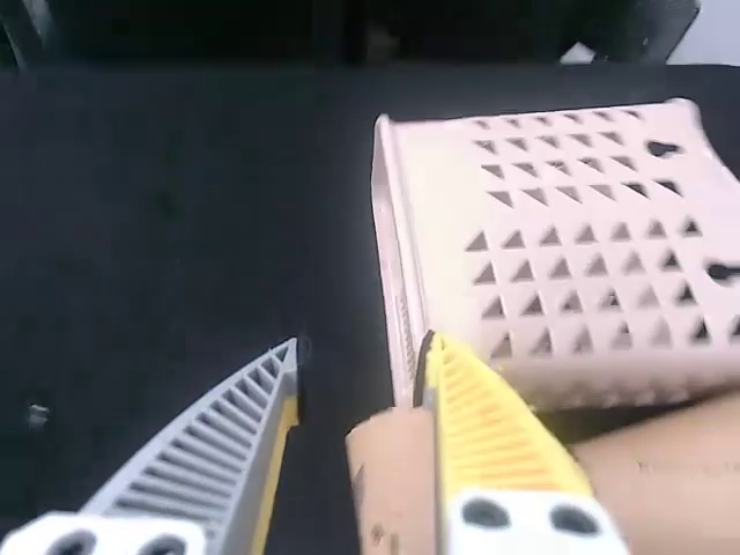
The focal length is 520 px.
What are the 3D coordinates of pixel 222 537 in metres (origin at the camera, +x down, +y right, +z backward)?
(0.037, -0.019, -0.074)

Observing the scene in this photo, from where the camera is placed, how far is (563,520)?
0.077 metres

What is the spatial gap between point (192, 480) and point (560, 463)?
0.197 feet

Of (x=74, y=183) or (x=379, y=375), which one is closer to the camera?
(x=379, y=375)

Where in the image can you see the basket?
(555, 253)

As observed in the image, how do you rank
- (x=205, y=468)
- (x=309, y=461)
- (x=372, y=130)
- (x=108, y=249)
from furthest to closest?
1. (x=372, y=130)
2. (x=108, y=249)
3. (x=309, y=461)
4. (x=205, y=468)

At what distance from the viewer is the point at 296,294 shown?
276mm

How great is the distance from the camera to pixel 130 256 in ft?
0.943

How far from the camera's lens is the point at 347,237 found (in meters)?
0.295

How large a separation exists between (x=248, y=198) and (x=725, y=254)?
238 mm

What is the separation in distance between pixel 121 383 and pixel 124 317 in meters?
0.035

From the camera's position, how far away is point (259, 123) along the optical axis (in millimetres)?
344

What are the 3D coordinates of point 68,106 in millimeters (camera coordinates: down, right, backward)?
(-109, -191, -351)

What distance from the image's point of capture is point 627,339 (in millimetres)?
199

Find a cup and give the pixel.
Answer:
[389, 491]

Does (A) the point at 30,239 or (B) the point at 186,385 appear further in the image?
(A) the point at 30,239

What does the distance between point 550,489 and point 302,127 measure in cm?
29.7

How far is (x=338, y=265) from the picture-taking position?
11.24 inches

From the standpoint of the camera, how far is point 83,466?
22.9cm
